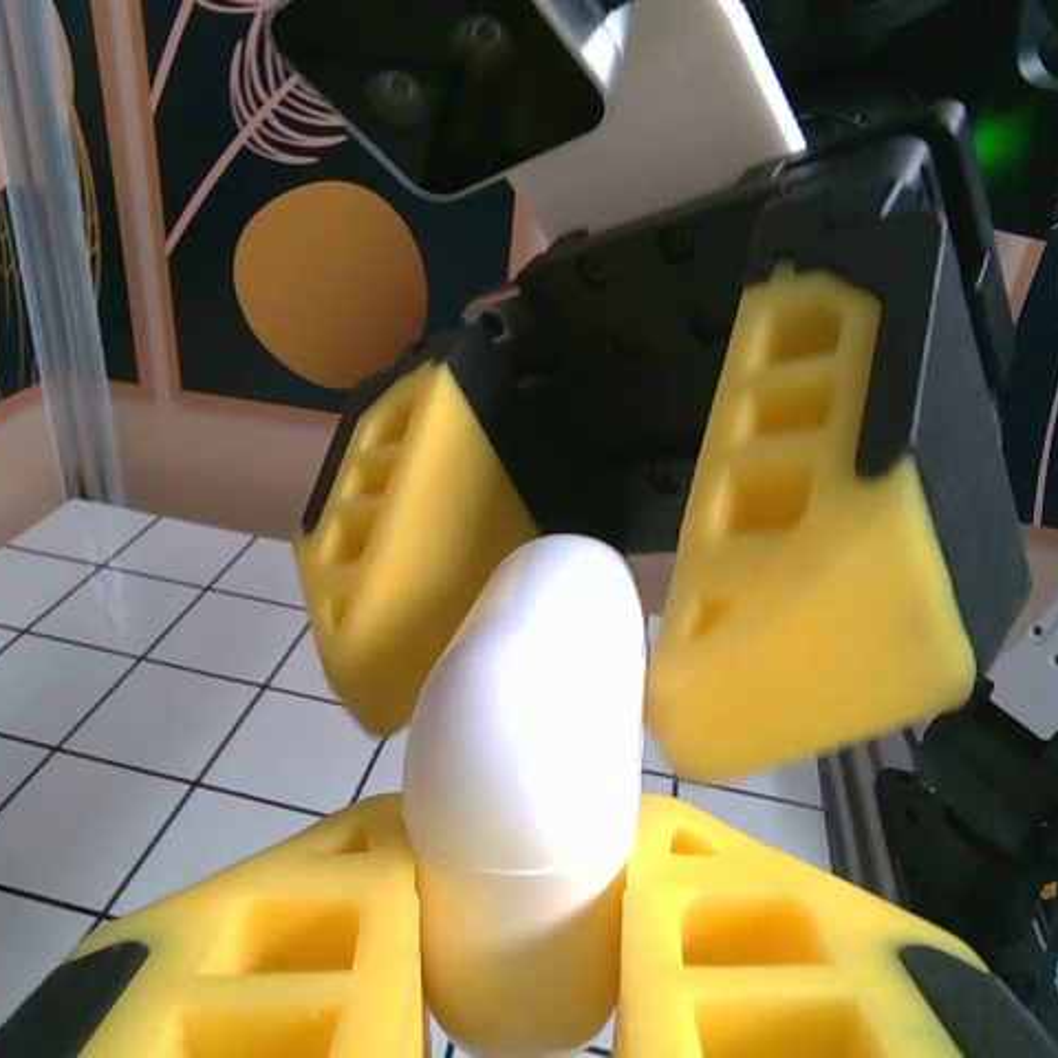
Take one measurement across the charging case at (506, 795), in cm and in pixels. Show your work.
Actual size ≈ 2.1 cm
Edge pixels: (401, 791), (639, 801)
Apparent size = √((639 − 401)² + (801 − 791)²) = 238 px
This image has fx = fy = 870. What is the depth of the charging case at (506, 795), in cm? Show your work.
Depth = focal length × actual size / apparent size = 870 × 2.1 / 238 = 7.7 cm
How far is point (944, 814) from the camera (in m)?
0.500
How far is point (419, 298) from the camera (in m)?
0.743
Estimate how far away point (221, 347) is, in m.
0.802
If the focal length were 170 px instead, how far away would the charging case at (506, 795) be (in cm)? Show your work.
Depth = focal length × actual size / apparent size = 170 × 2.1 / 238 = 1.5 cm
